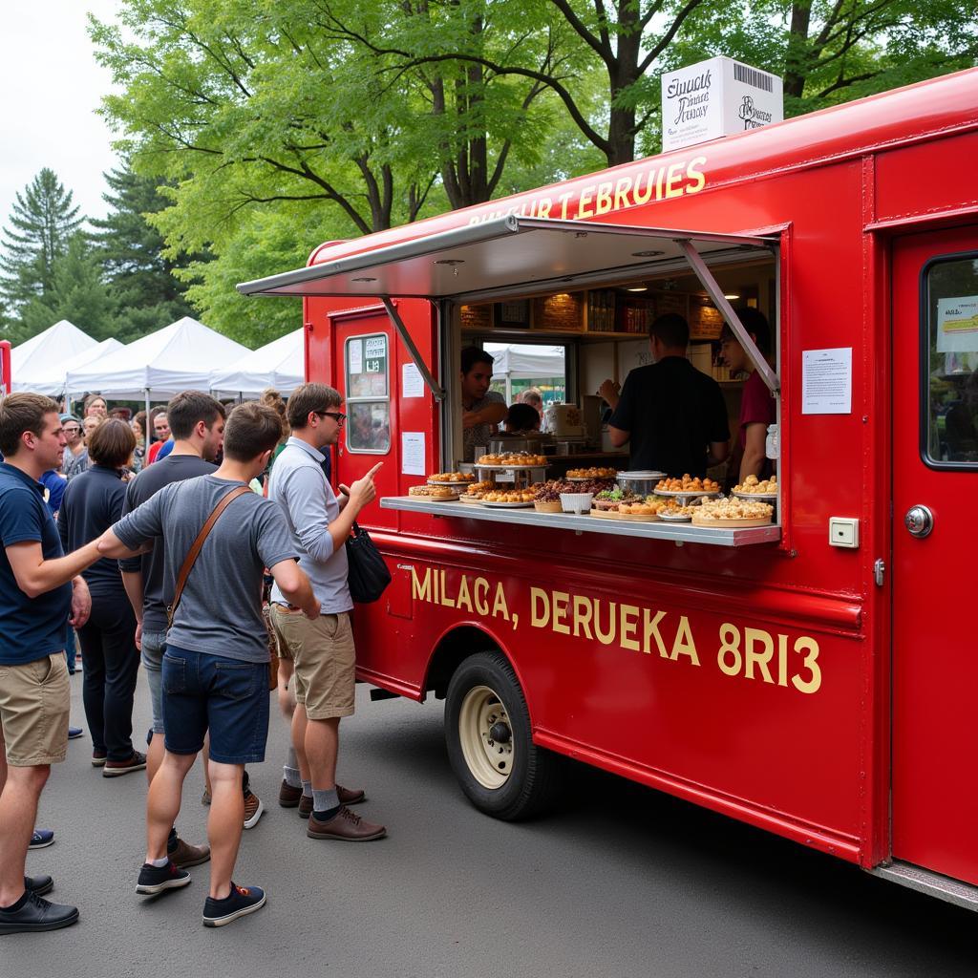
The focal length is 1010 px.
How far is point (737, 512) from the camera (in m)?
3.69
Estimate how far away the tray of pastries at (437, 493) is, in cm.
541.0
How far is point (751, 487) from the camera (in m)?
3.85
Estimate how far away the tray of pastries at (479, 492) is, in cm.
521.5
